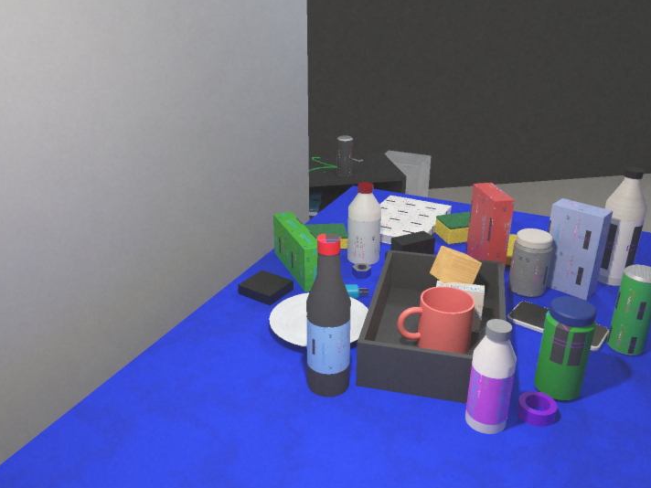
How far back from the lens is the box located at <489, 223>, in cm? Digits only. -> 108.4
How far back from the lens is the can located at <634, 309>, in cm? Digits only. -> 89.1
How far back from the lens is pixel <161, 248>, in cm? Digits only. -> 114.6
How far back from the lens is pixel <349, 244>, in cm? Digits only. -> 119.9
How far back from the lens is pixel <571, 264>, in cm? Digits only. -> 107.2
